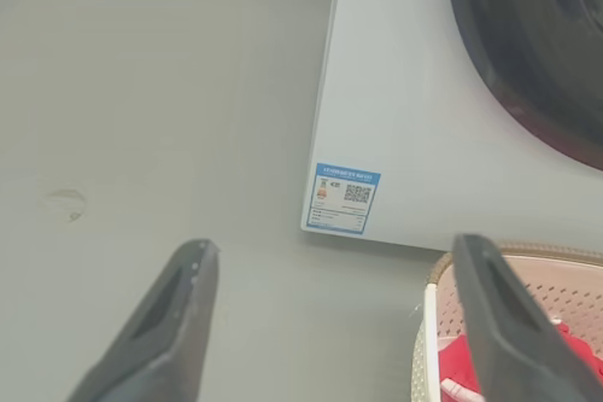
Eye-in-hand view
Centring the white washer horizontally in the photo means moving it to the left.
The displacement taking the blue-bordered label near <343, 194> to the white washer near <428, 168>, expressed in the camera's left/right, up/down and forward/back, is 3.4 inches to the right, 1.0 inches up and 1.6 inches back.
